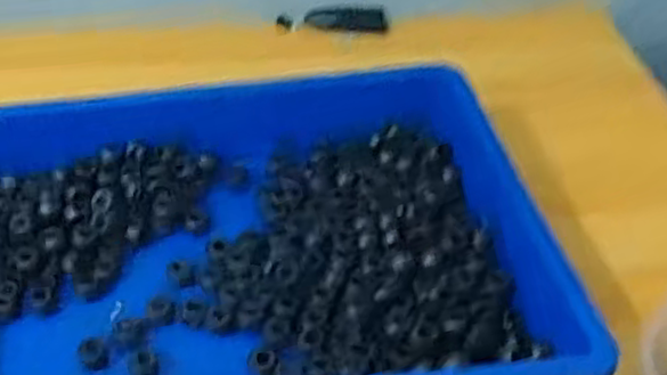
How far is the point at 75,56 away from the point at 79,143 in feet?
0.53

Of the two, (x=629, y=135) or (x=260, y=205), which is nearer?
(x=260, y=205)

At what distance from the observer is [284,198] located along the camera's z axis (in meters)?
0.52

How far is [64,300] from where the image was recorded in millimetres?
450

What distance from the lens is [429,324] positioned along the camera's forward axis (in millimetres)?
448

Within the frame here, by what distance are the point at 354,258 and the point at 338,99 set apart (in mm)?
122

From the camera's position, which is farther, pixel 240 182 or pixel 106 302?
pixel 240 182

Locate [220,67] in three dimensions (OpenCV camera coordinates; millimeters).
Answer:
(-94, -98, 693)

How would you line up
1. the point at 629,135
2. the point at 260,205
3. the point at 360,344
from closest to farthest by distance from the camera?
the point at 360,344
the point at 260,205
the point at 629,135

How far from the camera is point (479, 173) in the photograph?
1.664 ft

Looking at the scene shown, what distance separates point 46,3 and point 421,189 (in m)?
0.34

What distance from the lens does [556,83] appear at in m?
0.61

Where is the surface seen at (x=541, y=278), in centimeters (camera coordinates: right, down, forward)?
(10.5, 4.8, 45.2)

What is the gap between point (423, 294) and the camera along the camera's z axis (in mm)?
464

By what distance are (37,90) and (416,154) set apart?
310 millimetres

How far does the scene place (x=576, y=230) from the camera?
55.6 cm

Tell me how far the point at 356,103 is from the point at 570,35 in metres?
0.16

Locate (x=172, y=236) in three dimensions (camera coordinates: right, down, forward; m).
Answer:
(-0.097, 0.029, 0.497)

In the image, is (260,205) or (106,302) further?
(260,205)

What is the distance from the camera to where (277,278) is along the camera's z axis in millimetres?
471

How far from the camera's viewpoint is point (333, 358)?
43.5cm

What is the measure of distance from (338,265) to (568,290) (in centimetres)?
12.2

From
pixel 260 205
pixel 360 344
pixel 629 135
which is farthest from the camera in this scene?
pixel 629 135
